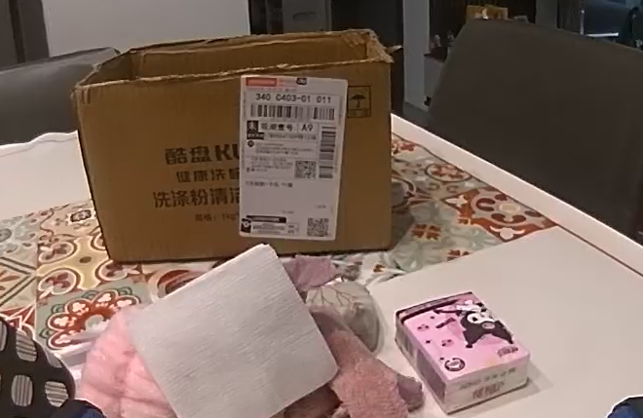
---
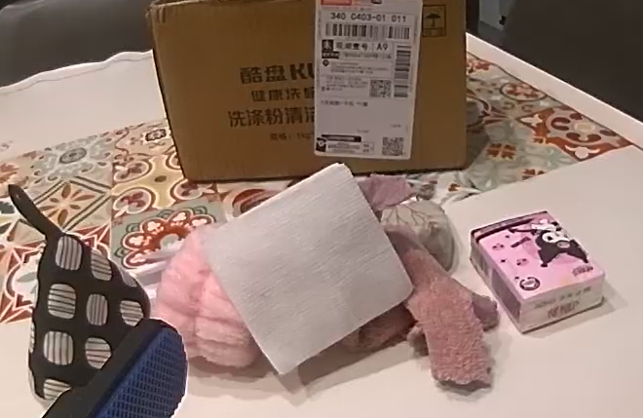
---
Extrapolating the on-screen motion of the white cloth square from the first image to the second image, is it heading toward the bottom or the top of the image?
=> The top.
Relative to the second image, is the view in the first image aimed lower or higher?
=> Higher.
